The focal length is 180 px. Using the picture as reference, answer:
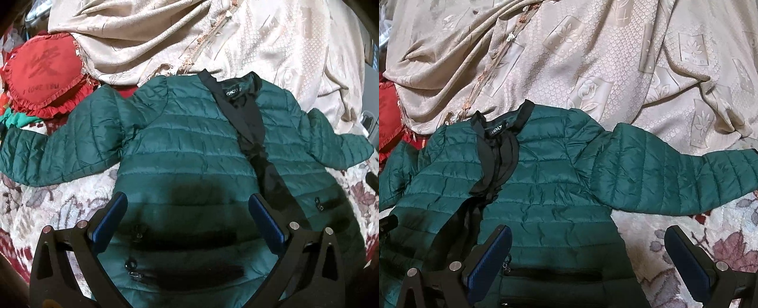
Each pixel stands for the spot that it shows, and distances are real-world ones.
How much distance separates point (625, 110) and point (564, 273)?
35.7 centimetres

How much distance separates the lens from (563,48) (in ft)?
1.41

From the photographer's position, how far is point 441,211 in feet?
0.84

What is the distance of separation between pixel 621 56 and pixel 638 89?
0.325 feet

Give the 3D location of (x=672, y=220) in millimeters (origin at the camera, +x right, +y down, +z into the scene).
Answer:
(195, 122, 284)

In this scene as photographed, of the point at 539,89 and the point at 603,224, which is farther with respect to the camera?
the point at 539,89

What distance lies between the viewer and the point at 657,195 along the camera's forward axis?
292 millimetres

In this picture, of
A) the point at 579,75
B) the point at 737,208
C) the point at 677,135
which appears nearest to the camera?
the point at 737,208

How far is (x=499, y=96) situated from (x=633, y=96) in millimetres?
341

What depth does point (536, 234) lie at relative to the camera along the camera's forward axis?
0.23 m

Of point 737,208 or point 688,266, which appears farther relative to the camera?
point 737,208

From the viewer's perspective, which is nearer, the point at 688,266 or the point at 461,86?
the point at 688,266

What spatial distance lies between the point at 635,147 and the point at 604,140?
70 mm

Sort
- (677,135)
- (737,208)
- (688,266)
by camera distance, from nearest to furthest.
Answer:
(688,266) → (737,208) → (677,135)

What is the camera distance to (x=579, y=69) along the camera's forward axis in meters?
0.44

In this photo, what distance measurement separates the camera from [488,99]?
446 millimetres

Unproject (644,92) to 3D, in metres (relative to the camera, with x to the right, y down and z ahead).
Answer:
(0.179, -0.154, 0.395)

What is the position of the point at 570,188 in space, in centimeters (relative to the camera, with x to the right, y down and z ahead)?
(0.4, 6.1, 32.3)

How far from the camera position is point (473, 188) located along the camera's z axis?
31.8 cm

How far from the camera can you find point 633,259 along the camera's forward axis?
21.2cm

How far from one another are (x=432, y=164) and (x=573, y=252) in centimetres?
38.4

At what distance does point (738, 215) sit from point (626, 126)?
0.30 metres

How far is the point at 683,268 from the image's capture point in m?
0.07
